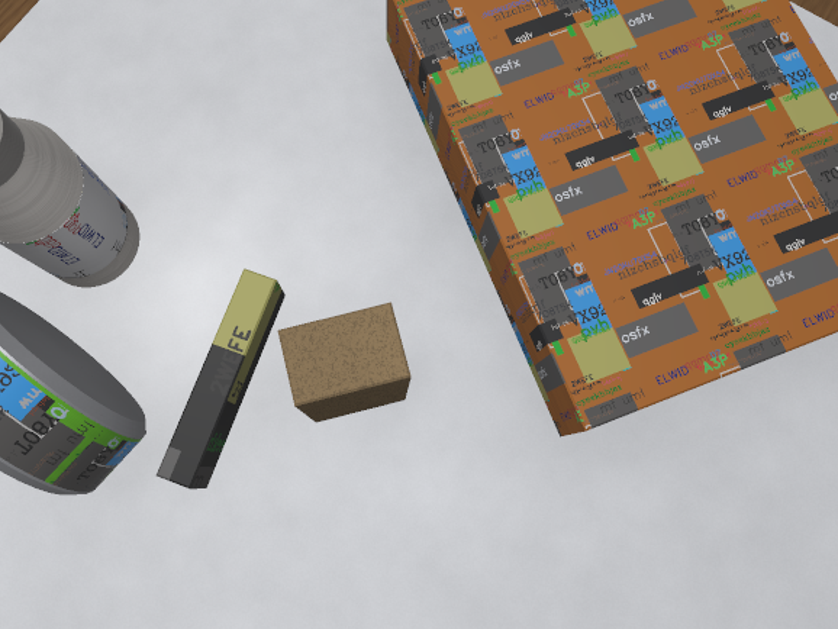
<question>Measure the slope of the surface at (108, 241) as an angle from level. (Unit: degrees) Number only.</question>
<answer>90</answer>
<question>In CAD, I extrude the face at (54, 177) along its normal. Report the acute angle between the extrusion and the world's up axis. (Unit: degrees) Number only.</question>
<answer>64</answer>
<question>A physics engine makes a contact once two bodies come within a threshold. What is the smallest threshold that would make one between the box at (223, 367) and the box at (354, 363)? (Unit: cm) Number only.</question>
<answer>1.9</answer>
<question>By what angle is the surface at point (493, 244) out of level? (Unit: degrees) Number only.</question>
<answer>89</answer>
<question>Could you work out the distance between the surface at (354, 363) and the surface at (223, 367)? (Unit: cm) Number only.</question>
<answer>7.1</answer>
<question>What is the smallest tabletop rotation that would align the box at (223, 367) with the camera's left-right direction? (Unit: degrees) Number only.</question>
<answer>71</answer>
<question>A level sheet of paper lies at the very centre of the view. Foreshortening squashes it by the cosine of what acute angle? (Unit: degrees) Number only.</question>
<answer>14</answer>
